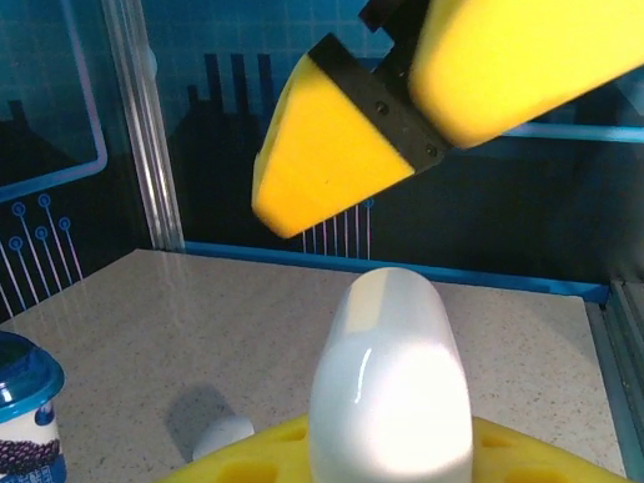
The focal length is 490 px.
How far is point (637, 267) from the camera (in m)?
0.69
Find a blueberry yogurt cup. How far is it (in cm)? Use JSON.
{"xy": [21, 423], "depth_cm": 32.6}
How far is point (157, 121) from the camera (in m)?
0.77
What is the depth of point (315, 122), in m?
0.17
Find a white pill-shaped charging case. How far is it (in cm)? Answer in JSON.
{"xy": [390, 423], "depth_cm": 5.4}
